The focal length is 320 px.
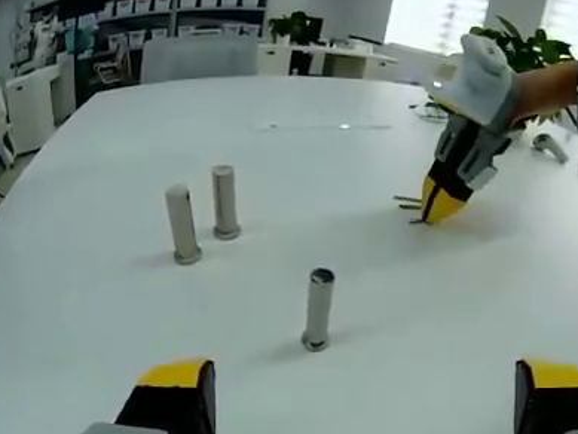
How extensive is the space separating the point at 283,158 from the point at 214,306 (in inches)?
10.88

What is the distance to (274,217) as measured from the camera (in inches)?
12.76

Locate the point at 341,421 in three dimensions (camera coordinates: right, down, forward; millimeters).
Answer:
(24, 119, 154)

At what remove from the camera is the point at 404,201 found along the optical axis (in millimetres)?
370

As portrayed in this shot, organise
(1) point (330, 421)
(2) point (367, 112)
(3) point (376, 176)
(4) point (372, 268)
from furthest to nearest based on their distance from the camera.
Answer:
(2) point (367, 112) > (3) point (376, 176) > (4) point (372, 268) > (1) point (330, 421)

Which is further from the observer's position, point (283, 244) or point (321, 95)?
point (321, 95)

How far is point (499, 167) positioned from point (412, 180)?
263mm

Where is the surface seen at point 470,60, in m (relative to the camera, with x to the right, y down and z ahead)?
(0.141, -0.133, 0.203)

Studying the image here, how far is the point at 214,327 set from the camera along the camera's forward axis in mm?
210

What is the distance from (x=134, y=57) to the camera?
4120mm

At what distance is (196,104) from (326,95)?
36.2 cm

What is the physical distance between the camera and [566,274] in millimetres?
255

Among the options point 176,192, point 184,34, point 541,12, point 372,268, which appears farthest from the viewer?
point 184,34

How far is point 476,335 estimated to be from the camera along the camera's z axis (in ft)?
0.660

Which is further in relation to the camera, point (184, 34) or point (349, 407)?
point (184, 34)

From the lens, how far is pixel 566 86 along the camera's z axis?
0.192 meters

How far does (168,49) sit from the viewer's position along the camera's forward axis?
0.966m

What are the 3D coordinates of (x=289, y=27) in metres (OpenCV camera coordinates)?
(-0.103, -2.041, 2.982)

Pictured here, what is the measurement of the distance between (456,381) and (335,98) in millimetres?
778

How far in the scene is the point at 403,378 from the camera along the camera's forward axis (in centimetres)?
17.6

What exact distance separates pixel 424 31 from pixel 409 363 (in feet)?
13.128

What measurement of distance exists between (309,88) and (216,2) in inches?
178.89

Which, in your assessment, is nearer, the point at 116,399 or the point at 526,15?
the point at 116,399
